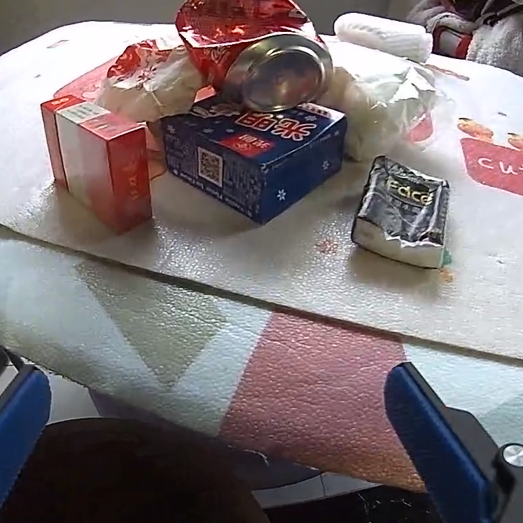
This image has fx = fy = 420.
If you read the photo like a line of Hebrew text, does the red box at 99,172 come after or before the middle?
A) after
B) before
Answer: A)
Which way must the camera pan, left or right, for the torn dark packet at 402,213 to arrive at the middle of the frame?
A) right
B) left
Answer: A)
If a divider is placed between the crushed red can at 253,43 and the torn dark packet at 402,213, on which side of it in the image does the crushed red can at 253,43 end up, left or right?
A) right
B) left
Answer: B)
If this image were projected onto a see-through screen, is the red box at 99,172 on the left or right for viewers behind the screen?
A) left
B) right
Answer: B)
